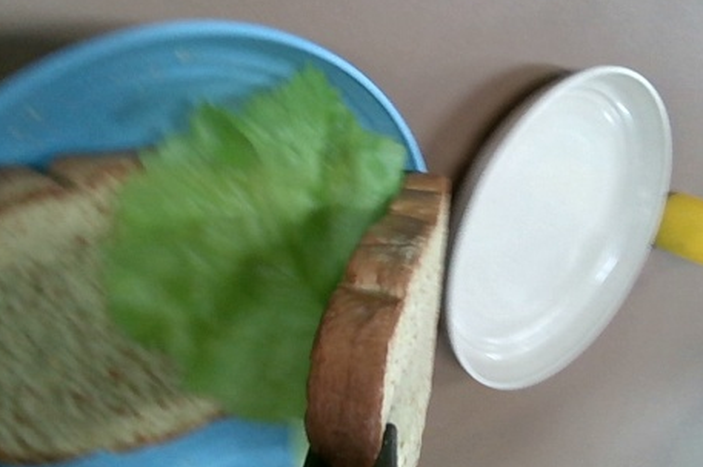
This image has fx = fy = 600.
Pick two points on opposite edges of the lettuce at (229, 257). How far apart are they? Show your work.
True size ≈ 11.0 cm
Opposite edges: (181, 372), (311, 68)
Size in the image = sqrt((311 - 181)^2 + (372 - 68)^2) = 331 px
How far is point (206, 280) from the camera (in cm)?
18.2
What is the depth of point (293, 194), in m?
0.18
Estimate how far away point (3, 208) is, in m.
0.17
